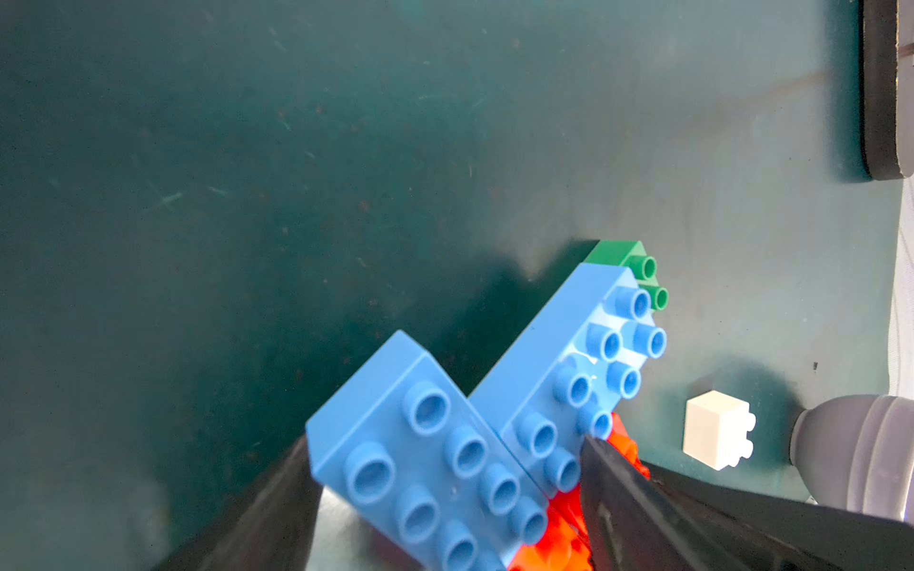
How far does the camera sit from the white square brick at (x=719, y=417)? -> 7.1 in
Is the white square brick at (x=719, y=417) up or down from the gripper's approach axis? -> down
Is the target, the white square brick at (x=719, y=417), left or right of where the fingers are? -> right
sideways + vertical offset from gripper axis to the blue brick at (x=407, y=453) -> left by 0.4 in and up by 0.9 in
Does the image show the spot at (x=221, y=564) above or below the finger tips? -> below
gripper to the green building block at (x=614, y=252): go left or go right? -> right
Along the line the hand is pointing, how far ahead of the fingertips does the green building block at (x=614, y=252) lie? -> 2.5 in
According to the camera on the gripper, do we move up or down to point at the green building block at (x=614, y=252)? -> up
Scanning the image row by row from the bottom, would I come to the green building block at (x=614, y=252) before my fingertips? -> no
